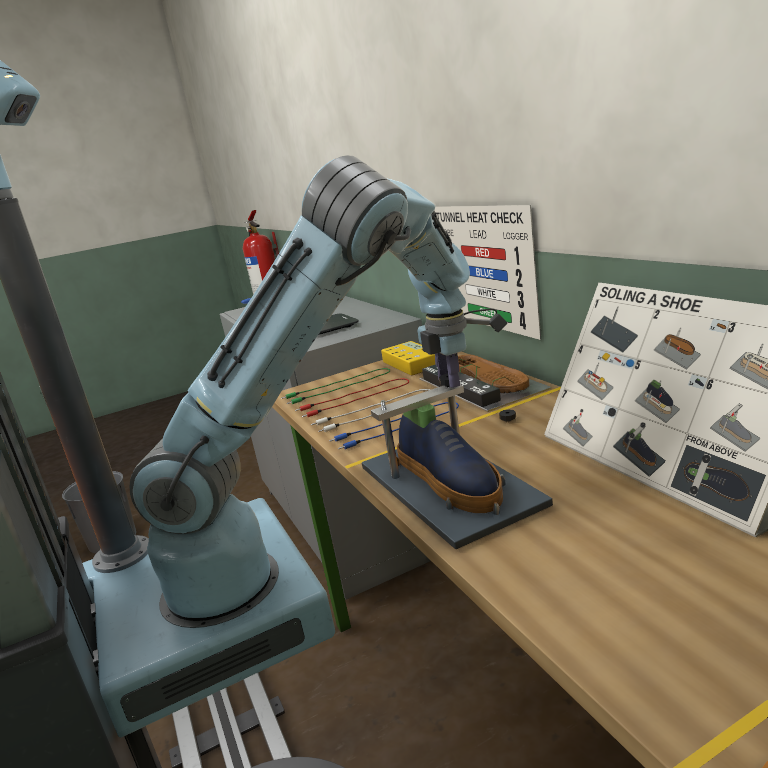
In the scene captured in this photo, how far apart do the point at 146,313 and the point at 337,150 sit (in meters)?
2.592

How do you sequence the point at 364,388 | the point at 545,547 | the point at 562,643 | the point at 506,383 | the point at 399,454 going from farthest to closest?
the point at 364,388
the point at 506,383
the point at 399,454
the point at 545,547
the point at 562,643

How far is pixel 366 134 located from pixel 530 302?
864mm

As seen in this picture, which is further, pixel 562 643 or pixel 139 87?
pixel 139 87

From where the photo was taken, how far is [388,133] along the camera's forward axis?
70.29 inches

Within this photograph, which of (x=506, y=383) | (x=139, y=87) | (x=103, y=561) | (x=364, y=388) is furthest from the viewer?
(x=139, y=87)

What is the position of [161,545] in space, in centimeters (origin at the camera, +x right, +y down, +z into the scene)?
(-28.8, 20.9, 80.0)

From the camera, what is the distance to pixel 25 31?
3.590 metres

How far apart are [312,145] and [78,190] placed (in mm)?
2306

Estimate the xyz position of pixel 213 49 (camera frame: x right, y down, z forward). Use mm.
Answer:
(-866, -1698, 3138)

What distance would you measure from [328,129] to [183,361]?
2697 millimetres

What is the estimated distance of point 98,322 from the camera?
412.8 cm

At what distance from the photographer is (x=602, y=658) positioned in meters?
0.670

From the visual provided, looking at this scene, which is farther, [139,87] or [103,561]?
[139,87]

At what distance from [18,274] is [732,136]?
1010mm

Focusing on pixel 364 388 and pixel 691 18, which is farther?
pixel 364 388

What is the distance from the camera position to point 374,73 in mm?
1758

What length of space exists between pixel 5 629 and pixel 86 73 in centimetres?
405.5

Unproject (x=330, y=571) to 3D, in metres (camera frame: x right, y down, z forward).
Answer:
(-0.159, 0.558, 1.841)

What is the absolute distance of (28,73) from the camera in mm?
3644

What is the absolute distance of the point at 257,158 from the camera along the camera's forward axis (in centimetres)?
300.2

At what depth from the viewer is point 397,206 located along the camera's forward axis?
0.680m

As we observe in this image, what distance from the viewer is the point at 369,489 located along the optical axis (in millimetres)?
1097
